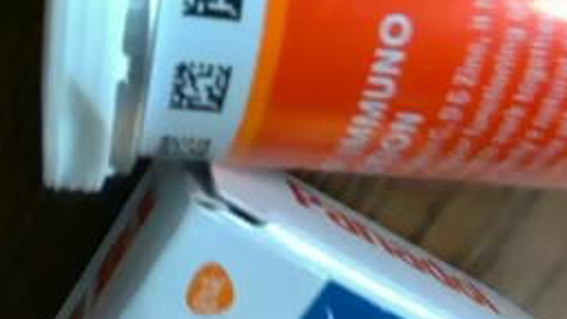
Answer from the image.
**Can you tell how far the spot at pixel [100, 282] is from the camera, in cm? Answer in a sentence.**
From the lens, the spot at pixel [100, 282] is about 7.6 cm away.

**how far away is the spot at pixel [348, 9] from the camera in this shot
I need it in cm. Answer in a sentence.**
In this image, the depth of the spot at pixel [348, 9] is roughly 5.8 cm.

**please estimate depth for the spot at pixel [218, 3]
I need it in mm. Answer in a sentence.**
The spot at pixel [218, 3] has a depth from the camera of 56 mm.

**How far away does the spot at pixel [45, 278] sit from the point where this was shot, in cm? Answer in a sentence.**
The distance from the camera to the spot at pixel [45, 278] is 8.9 cm.

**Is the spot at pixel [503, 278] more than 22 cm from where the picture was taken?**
nope

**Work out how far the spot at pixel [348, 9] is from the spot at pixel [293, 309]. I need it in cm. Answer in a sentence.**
The spot at pixel [293, 309] lies at a distance from the spot at pixel [348, 9] of about 2.8 cm.

